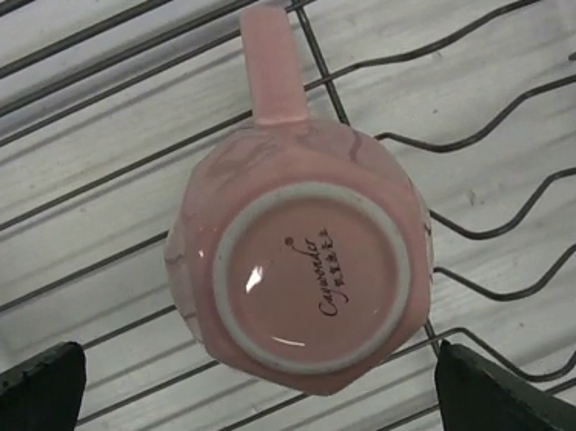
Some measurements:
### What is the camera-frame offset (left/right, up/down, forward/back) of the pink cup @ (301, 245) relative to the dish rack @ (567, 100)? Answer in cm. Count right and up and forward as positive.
[-12.6, -7.7, -12.9]

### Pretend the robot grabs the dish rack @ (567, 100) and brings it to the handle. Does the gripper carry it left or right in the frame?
left

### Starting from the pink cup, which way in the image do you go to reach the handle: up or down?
up

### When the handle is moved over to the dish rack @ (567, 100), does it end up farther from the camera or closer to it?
farther

